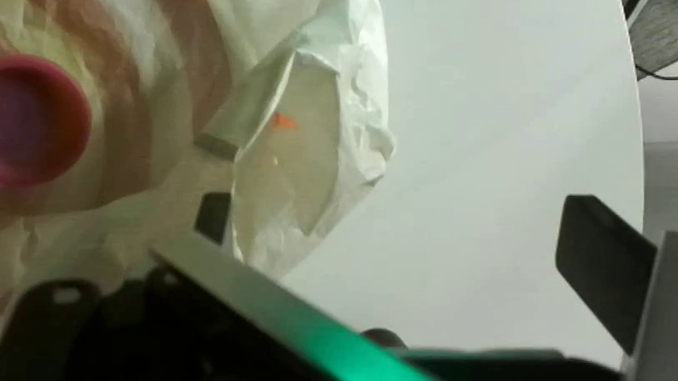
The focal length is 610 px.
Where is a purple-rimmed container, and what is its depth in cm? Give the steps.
Pixel: (18, 114)
Edge pixels: (19, 55), (19, 186)
Apparent size = 186 - 55 = 131 px
Real size ≈ 5.1 cm
Depth = focal length · real size / apparent size = 610 · 5.1 / 131 = 23.7 cm
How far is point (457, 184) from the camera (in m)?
0.363
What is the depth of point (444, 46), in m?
0.341
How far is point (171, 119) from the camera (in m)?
0.305
